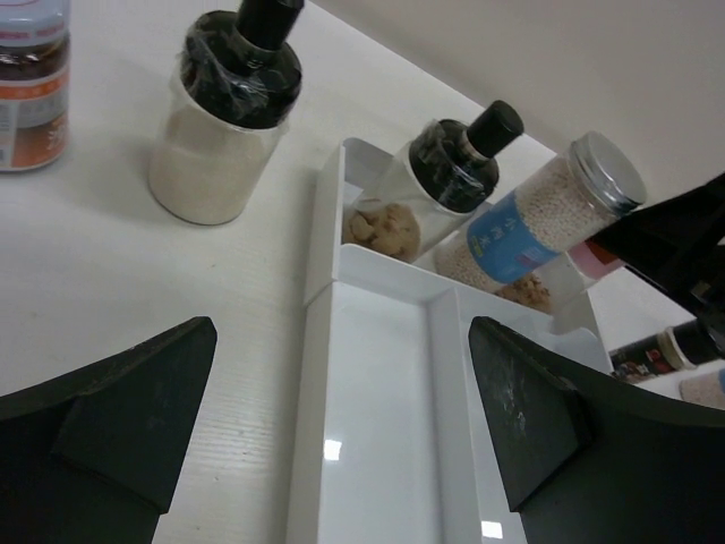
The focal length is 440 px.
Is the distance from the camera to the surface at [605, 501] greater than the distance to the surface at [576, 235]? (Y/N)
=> N
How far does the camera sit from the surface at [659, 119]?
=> 613 mm
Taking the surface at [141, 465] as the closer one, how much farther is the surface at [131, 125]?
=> 190 mm
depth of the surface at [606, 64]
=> 552 mm
